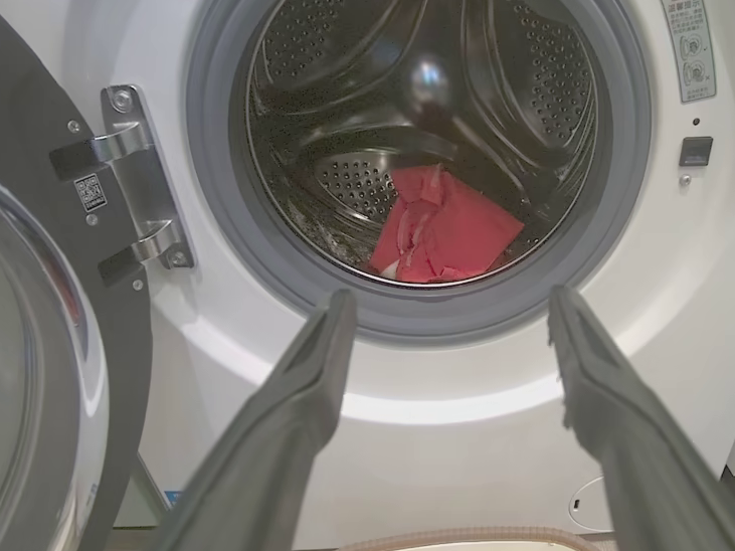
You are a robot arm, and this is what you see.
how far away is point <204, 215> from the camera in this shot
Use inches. About 15.5 in.
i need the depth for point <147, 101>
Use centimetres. About 35.2 cm.
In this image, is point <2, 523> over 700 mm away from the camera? No.
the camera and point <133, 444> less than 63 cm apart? Yes.
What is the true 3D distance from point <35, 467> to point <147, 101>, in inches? About 8.9 in.
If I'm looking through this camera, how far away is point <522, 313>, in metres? About 0.410 m.
